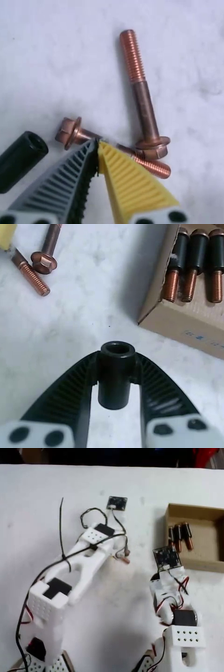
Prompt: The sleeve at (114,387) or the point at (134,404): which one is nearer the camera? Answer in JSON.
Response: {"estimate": "sleeve at (114,387)"}

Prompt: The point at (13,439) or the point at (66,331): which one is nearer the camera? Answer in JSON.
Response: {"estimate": "point at (13,439)"}

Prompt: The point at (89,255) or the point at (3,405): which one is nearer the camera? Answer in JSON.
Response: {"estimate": "point at (3,405)"}

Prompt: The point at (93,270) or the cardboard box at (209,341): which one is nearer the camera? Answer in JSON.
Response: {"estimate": "cardboard box at (209,341)"}

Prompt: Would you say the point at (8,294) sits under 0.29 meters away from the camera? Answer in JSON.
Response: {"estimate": true}

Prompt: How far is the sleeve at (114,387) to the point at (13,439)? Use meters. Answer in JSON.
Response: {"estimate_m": 0.060}

